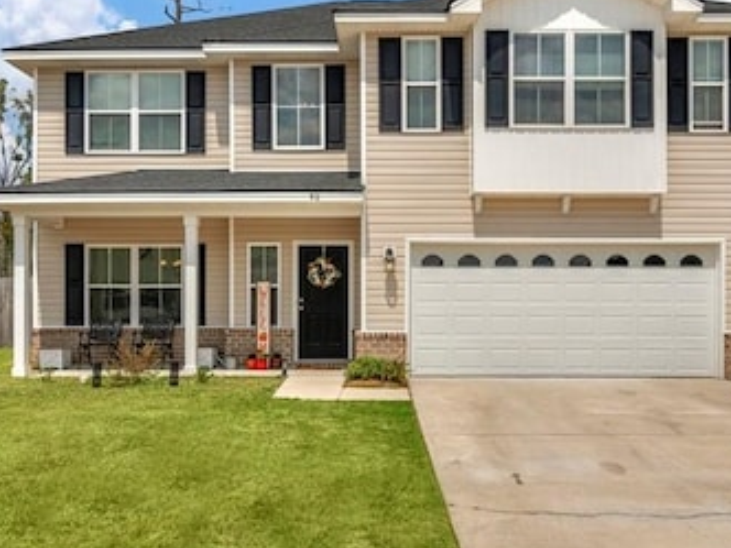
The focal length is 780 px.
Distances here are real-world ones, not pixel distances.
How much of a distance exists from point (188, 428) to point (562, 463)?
4.13 m

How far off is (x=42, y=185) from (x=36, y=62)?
2588 millimetres

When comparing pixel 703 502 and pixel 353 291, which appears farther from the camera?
pixel 353 291

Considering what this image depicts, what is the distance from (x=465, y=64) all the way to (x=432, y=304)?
407cm

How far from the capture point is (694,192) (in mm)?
13101

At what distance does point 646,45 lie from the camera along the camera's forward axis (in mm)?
12673

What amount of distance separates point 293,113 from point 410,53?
258 cm

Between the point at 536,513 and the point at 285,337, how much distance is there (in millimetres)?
8673

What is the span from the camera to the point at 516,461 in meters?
7.55

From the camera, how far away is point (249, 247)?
14.2 metres

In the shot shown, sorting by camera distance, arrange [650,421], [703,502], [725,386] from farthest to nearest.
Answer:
[725,386] → [650,421] → [703,502]

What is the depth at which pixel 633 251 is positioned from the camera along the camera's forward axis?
13170mm

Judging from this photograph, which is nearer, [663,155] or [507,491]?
[507,491]

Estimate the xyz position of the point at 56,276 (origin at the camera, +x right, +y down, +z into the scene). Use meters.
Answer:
(-5.76, 0.04, 14.49)

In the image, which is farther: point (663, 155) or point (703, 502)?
point (663, 155)

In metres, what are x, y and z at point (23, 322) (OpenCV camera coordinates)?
(-5.66, 0.80, 12.87)

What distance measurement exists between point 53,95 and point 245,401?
795 centimetres

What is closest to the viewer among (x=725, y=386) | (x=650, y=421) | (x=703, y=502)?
(x=703, y=502)

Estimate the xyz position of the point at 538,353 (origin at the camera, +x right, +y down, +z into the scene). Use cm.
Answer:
(293, 134, 1312)

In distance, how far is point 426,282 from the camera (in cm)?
1318

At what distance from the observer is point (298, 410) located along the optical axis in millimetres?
9846

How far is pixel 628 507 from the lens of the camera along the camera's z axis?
241 inches

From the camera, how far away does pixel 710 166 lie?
43.0 feet
